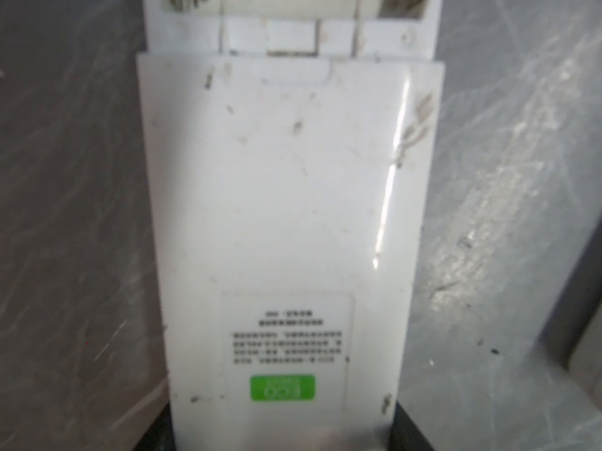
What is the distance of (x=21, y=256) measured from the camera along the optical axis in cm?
8.7

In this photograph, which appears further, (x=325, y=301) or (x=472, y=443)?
(x=472, y=443)

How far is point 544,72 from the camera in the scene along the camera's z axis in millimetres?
72

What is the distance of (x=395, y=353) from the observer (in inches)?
2.84

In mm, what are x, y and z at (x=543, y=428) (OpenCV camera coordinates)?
(70, 55, 96)

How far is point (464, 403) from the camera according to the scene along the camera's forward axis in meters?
0.094

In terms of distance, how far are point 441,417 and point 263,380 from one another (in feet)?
0.192

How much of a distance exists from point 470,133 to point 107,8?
0.285ft

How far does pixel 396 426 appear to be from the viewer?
0.258 feet

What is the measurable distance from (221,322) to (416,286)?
0.050 meters

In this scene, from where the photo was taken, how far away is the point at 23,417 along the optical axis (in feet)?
0.338

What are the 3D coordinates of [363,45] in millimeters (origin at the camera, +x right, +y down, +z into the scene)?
(11, -31, 60)

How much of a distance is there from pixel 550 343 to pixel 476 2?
3.17 inches

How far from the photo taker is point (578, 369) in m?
0.084

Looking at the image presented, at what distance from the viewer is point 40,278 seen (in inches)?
3.51

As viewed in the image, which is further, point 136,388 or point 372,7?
point 136,388

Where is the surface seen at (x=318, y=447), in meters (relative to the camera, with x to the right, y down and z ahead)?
(0.004, 0.050, 0.077)

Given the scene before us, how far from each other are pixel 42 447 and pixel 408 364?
0.420 ft

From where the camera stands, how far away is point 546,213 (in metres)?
0.080

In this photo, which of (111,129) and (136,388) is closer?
(111,129)

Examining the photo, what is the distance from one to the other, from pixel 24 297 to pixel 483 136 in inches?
5.17
